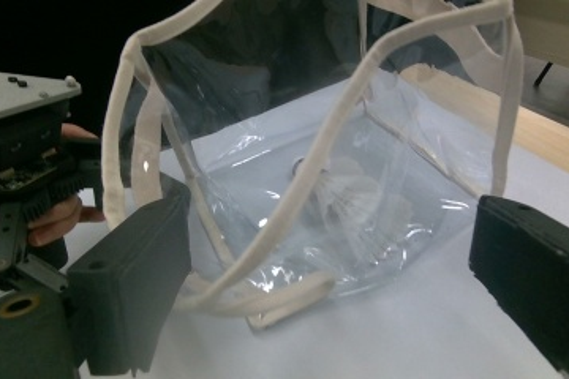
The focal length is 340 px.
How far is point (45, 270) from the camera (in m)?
0.188
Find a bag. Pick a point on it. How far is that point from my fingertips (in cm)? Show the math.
Where the fingertips would meet: at (325, 215), depth ≈ 11.2 cm
Bag: at (337, 209), depth ≈ 33.6 cm
Forward = object depth - fingertip depth = 33.6 - 11.2 = 22.4 cm
Right of the fingertips ≈ 3.0 cm
Down from the fingertips ≈ 1.1 cm
Total distance = √(forward² + right² + down²) = √(22.4² + 3.0² + 1.1²) = 22.6 cm
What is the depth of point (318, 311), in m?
0.268
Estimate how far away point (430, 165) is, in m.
0.365
